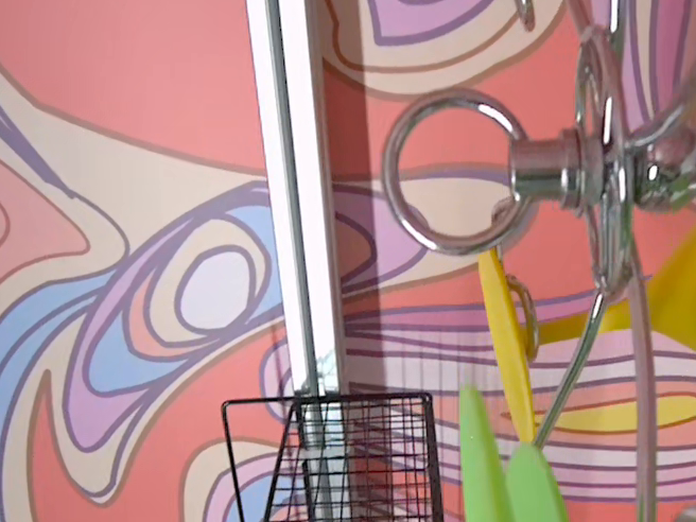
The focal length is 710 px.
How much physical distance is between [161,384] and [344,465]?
14.1 centimetres

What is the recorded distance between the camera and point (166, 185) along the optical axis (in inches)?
19.19

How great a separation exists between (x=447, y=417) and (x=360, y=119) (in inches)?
8.10

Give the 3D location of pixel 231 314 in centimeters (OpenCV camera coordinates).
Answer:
(-7.2, 3.7, 51.3)

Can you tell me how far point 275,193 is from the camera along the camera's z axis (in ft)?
1.41

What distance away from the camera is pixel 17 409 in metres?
0.57

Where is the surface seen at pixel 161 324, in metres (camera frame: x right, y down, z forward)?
(-0.117, 0.044, 0.524)

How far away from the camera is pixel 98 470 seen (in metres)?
0.58

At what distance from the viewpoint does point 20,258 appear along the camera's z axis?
1.712 ft

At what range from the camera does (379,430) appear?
1.712ft

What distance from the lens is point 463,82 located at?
436mm

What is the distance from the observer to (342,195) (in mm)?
472

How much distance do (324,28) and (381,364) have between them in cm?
20.5

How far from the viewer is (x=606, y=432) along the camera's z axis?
0.50 m

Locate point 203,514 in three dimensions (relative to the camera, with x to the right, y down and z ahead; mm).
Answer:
(-107, 187, 580)

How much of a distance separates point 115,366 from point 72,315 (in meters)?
0.04
